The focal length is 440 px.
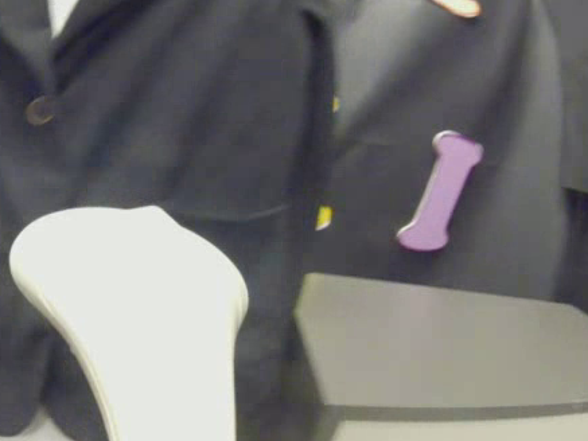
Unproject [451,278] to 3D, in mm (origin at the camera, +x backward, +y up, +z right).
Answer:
(-973, -136, 369)

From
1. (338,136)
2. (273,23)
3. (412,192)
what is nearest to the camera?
(273,23)

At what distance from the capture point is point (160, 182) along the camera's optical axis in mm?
315

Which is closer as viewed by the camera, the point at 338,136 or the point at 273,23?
the point at 273,23

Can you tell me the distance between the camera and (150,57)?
30.6 cm

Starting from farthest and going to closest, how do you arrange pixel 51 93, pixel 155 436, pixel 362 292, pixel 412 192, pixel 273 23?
pixel 412 192 → pixel 362 292 → pixel 273 23 → pixel 51 93 → pixel 155 436

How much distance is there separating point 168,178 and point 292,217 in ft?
0.337

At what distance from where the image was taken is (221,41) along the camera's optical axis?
0.321 metres

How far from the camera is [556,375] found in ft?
1.202

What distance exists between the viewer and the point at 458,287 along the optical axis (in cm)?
97.7

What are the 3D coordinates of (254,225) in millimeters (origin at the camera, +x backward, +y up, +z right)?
(-328, -4, -29)

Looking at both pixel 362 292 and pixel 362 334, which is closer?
pixel 362 334

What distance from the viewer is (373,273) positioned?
2.970ft

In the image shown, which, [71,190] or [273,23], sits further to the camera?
[273,23]

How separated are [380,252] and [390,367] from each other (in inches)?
22.74

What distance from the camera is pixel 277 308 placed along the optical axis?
1.162ft

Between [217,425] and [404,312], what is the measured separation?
38.7 centimetres

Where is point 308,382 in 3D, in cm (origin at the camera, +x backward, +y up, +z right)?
(-31.8, -14.0, 1.6)

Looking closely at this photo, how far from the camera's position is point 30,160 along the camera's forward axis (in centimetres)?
28.7

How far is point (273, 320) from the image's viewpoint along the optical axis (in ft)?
1.158

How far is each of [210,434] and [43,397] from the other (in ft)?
0.914

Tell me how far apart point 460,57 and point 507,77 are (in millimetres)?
149

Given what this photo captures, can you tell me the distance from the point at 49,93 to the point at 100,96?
0.039 metres
